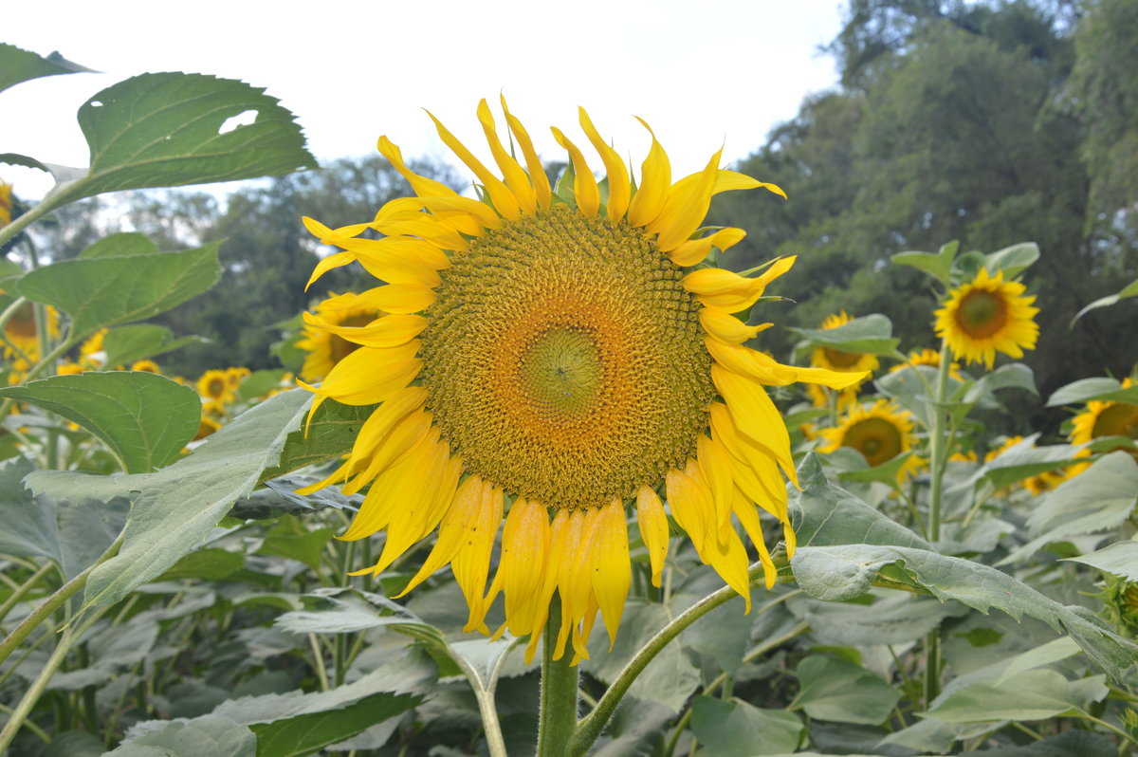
Input: distance the green leaf at (x=180, y=494) and the sunflower center disc at (x=567, y=360)
Output: 0.225 meters
Input: Of the two, the sunflower center disc at (x=567, y=360) and the green leaf at (x=180, y=494), which is closest to the camera?
Output: the green leaf
Input: Find the true width of the sunflower at (x=557, y=382).
Output: 0.285 meters
Input: Does the sunflower center disc at (x=567, y=360) fit in 0.1 meters of space side to side? (yes/no)
Output: no
Input: width of the yellow petal at (x=611, y=567)?
Output: 0.020 meters
Input: Give an estimate of the distance between the yellow petal at (x=611, y=567) and the sunflower at (x=557, y=382).
Output: 0.111 meters
Input: Measure the yellow petal at (x=611, y=567) for me, longest side.
Output: 0.083 meters
